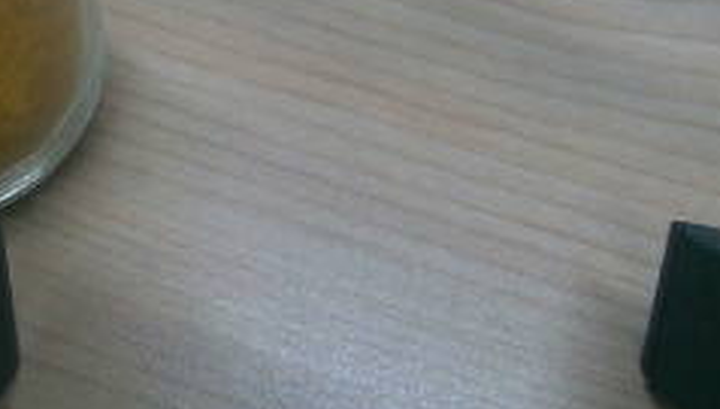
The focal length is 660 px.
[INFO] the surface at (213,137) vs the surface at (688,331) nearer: the surface at (688,331)
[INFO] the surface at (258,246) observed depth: 3.3 inches
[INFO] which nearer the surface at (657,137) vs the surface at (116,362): the surface at (116,362)
